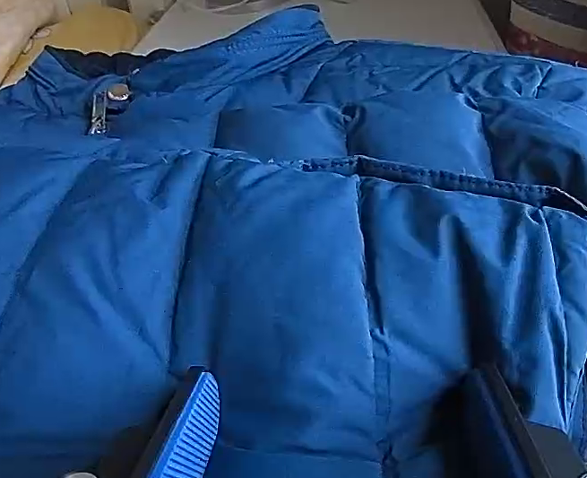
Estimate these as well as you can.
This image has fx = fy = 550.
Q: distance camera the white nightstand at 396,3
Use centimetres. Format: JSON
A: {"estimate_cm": 77.1}
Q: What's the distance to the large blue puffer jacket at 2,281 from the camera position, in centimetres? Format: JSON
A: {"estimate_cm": 14.3}
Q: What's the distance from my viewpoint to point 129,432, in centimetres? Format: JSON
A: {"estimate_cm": 9.3}
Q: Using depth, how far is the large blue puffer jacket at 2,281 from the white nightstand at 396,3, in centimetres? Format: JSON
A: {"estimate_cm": 76.3}
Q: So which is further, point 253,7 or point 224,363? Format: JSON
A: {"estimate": "point 253,7"}
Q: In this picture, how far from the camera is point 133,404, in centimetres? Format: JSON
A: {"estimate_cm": 11.5}
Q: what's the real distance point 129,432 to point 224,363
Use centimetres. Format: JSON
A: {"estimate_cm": 3.2}
